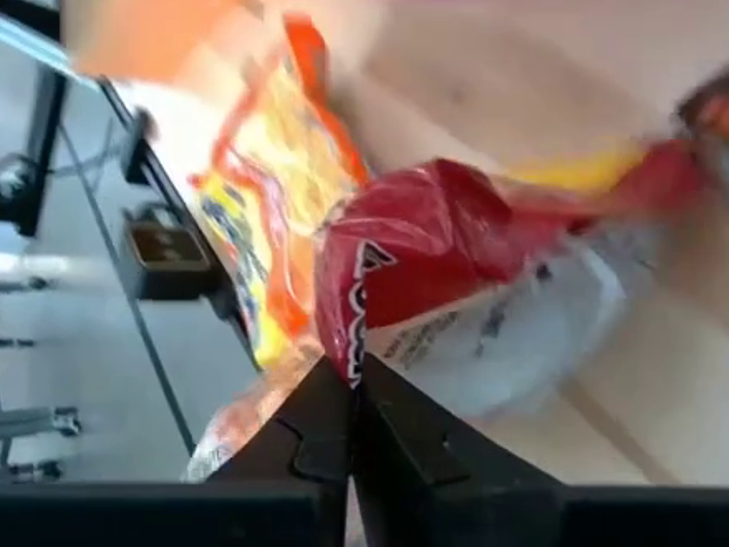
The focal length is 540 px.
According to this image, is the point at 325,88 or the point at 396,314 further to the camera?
the point at 325,88

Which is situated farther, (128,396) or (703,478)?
(128,396)

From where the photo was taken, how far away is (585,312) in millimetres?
166

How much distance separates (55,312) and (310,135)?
12.784 feet

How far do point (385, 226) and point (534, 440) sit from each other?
0.357 ft

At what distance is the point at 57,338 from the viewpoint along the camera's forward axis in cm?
343.8

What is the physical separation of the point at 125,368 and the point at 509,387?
276.5 cm

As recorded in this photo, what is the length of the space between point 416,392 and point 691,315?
0.103 meters

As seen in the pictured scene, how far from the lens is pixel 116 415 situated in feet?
8.639

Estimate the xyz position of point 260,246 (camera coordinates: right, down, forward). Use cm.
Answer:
(-4.7, -1.2, 23.8)

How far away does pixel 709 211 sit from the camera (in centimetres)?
15.1

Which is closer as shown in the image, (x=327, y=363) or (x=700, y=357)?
(x=327, y=363)

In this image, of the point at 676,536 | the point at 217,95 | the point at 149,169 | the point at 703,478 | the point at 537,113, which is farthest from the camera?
the point at 149,169

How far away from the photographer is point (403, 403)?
0.081 m

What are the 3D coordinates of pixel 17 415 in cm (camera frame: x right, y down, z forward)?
(-200.7, 82.1, 286.5)

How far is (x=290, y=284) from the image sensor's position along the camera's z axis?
22.2cm

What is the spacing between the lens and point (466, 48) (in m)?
0.207

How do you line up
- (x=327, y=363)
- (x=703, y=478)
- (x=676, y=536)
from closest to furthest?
1. (x=676, y=536)
2. (x=327, y=363)
3. (x=703, y=478)

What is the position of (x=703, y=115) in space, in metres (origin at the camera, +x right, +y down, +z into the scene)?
(0.080, -0.038, 0.138)

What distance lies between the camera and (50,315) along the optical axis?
3553mm

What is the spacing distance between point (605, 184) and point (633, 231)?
15 millimetres

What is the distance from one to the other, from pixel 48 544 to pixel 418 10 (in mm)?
233

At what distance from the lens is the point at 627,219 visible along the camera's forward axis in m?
0.159
